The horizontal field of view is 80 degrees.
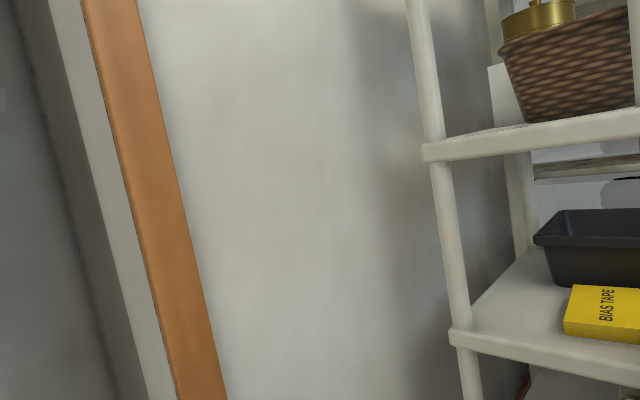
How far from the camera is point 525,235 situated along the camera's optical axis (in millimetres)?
1068

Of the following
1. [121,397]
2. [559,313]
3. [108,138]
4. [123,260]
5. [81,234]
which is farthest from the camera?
[121,397]

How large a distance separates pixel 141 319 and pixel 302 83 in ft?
1.350

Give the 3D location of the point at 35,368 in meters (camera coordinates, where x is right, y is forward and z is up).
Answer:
(-0.697, 0.934, -0.413)

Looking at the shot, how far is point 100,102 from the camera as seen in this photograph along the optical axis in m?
0.410

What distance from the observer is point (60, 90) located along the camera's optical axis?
32.40 inches

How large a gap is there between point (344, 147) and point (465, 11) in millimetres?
713

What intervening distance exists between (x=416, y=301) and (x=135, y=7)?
725 mm

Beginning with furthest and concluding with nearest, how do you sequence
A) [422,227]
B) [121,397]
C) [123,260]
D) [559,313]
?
[121,397], [422,227], [559,313], [123,260]

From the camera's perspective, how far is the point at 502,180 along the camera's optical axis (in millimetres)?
1242

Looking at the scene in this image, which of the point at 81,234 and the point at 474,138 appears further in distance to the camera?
the point at 81,234

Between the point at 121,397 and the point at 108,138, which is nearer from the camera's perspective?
the point at 108,138

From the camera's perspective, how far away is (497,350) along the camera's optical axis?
0.621 meters

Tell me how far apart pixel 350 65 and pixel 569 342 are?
576mm

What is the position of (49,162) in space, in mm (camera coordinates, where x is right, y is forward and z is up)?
(-691, 975, 96)

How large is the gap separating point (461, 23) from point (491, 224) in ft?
1.931

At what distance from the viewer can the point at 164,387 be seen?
1.527ft

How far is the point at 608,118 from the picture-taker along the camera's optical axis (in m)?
0.461

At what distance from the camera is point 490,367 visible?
1.100m

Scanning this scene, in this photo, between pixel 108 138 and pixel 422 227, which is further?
pixel 422 227

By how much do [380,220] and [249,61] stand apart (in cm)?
38.3

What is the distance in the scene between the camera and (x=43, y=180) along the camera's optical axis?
0.964 m

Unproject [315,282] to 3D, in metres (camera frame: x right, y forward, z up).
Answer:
(-0.007, 0.613, -0.133)
